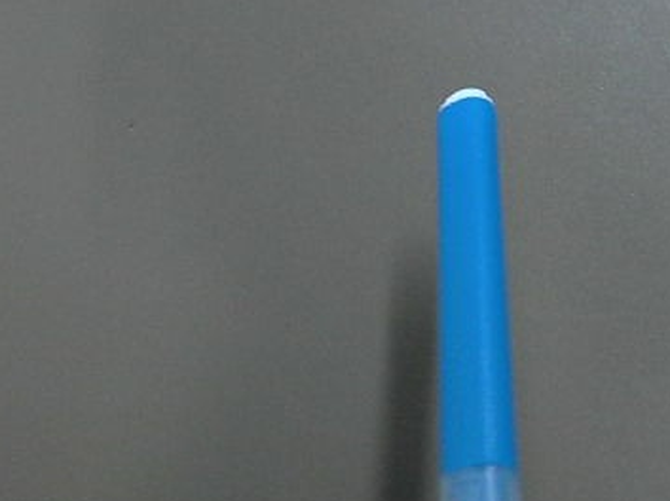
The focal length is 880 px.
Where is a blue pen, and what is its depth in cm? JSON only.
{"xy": [479, 479], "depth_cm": 16.5}
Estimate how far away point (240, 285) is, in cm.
29.7
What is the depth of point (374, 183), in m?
0.30
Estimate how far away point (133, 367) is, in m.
0.29
